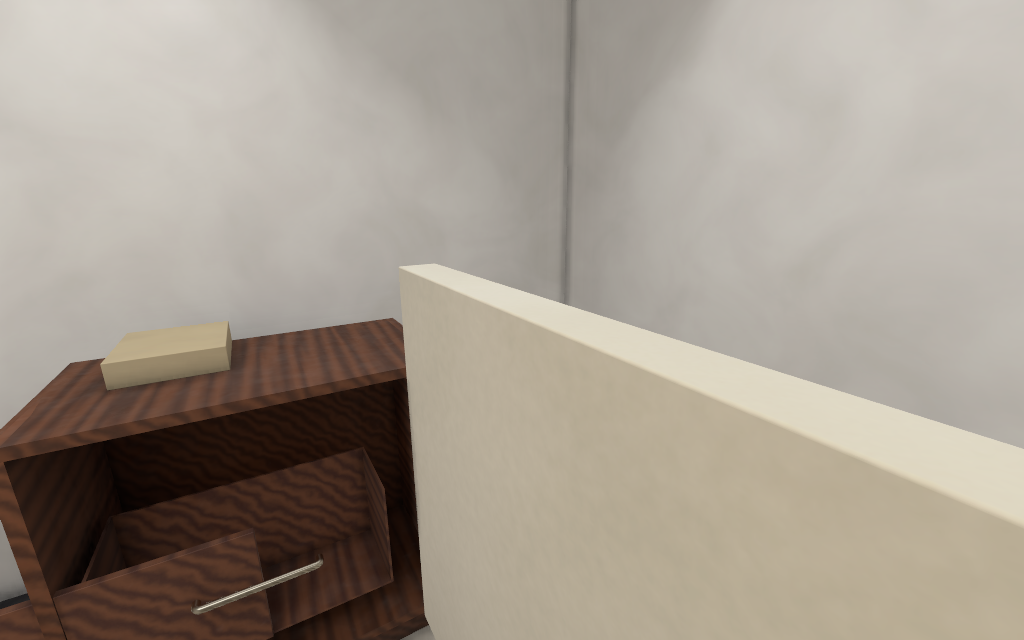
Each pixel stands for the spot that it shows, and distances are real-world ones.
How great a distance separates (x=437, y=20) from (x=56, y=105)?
108.4 cm

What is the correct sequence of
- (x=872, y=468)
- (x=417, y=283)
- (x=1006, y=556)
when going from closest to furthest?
(x=1006, y=556), (x=872, y=468), (x=417, y=283)

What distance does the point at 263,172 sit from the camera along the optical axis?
1347 mm

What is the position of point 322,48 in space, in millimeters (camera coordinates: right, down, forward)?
(-581, -832, 1354)

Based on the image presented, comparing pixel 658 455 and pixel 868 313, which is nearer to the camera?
pixel 658 455

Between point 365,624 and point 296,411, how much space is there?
62.4 centimetres

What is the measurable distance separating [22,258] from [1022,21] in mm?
2209

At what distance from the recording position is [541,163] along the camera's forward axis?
1836 millimetres

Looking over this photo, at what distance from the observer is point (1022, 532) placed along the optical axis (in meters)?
0.11

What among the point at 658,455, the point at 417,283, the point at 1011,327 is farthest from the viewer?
the point at 1011,327

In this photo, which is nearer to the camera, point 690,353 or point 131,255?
point 690,353

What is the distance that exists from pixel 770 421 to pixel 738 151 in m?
1.32

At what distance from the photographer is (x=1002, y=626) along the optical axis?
0.383 feet

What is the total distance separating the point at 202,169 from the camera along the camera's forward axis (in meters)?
1.27

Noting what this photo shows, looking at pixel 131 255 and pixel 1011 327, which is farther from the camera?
pixel 131 255

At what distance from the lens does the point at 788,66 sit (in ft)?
3.65

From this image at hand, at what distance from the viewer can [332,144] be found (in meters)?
1.43

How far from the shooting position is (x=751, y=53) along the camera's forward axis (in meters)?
1.18

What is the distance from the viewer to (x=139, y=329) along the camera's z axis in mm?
1277

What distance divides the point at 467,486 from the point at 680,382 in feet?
1.02

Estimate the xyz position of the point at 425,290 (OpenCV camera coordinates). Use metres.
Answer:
(-0.093, -0.032, 0.473)

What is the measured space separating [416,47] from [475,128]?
320mm

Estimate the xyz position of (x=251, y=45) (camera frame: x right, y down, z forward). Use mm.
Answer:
(-746, -786, 1264)
